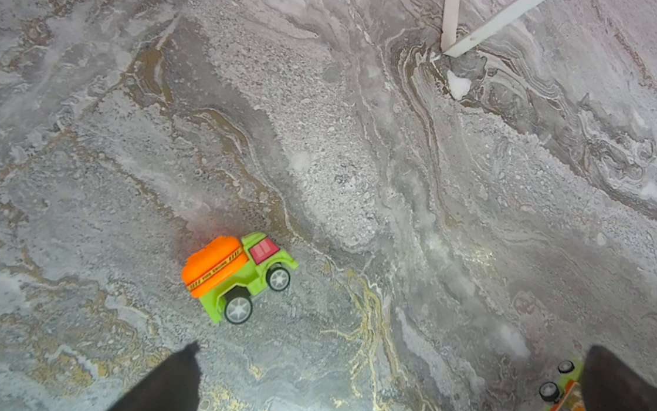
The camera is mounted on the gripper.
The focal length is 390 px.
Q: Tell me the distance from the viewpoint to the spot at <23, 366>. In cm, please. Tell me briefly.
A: About 21.6 cm from the camera.
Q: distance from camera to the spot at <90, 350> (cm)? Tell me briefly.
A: The camera is 22.2 cm from the spot at <90, 350>.
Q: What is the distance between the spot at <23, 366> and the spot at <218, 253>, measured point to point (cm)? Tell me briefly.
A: Estimated: 9.5 cm.
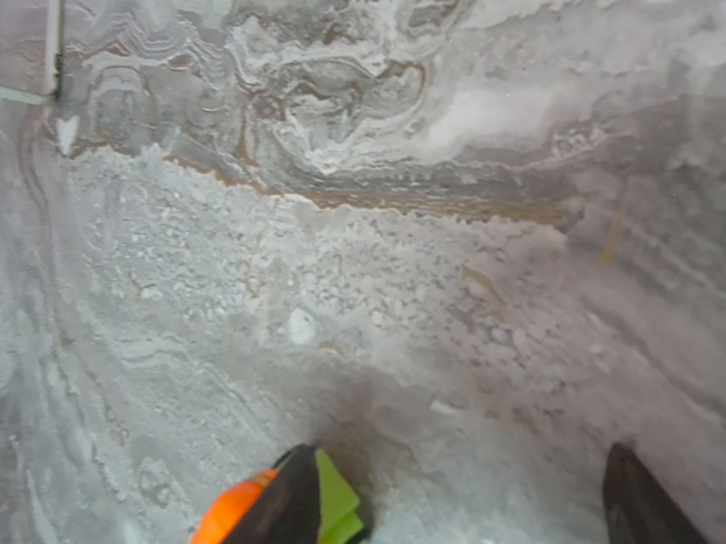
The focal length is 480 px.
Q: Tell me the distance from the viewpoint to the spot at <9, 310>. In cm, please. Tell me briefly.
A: About 29.4 cm from the camera.
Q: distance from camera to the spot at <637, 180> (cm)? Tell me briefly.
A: The camera is 9.0 cm from the spot at <637, 180>.
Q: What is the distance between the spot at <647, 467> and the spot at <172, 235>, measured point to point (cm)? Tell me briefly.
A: Estimated: 17.5 cm.
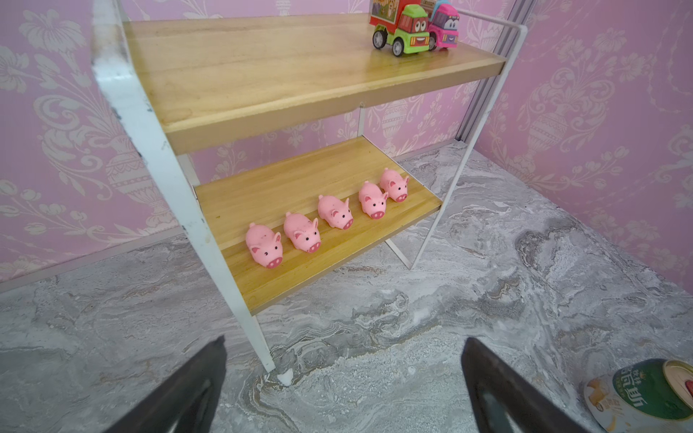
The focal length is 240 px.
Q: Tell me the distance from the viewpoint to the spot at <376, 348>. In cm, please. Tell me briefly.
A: About 36.8 cm from the camera.
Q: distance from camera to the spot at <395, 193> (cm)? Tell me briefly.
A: The camera is 33.0 cm from the spot at <395, 193>.
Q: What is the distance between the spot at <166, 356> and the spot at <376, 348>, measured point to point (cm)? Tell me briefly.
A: Estimated: 29.9 cm.
